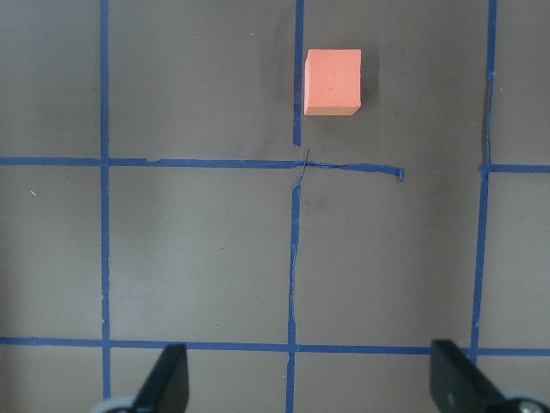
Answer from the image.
**on the wrist cam picture how far up or down is the orange block from where the fingers aim**
Up 0.176 metres.

**gripper pushed 0.7 metres where it points... still short of the orange block? (Y/N)**
N.

**lateral delta fingertips to the orange block**
Right 0.046 metres.

